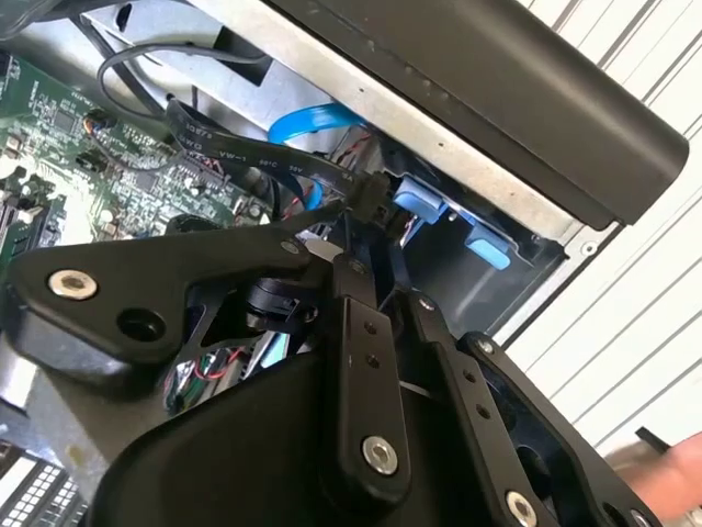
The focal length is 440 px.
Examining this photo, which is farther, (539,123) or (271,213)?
(271,213)

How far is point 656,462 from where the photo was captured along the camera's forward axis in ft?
1.813

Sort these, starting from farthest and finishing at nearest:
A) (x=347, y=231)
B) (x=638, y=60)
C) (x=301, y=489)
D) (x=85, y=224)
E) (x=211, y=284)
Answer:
(x=85, y=224)
(x=638, y=60)
(x=347, y=231)
(x=211, y=284)
(x=301, y=489)

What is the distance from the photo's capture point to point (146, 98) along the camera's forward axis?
27.3 centimetres

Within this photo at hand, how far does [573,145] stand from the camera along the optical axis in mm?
128

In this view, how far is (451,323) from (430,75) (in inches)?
4.65

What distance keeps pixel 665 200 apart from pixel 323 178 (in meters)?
0.291

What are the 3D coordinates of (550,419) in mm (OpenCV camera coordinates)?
(47, 37, 101)

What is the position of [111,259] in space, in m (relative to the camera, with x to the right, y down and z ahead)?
(-0.044, 0.000, 0.079)

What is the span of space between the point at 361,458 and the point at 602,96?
12.2 centimetres

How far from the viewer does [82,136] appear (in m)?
0.280

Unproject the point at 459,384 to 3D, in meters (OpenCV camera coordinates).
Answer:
(0.023, 0.026, 0.093)

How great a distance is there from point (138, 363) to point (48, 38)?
0.296 metres

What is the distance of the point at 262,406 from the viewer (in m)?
0.074

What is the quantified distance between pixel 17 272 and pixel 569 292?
0.352 meters

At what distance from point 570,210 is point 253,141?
0.099 meters

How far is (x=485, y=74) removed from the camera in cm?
12.0

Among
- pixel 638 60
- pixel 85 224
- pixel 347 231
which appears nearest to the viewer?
pixel 347 231

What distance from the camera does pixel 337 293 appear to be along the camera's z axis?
110 millimetres

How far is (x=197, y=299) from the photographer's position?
0.090 metres

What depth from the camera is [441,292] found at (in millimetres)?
225

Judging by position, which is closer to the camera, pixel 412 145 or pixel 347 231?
pixel 412 145

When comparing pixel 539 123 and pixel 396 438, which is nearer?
pixel 396 438
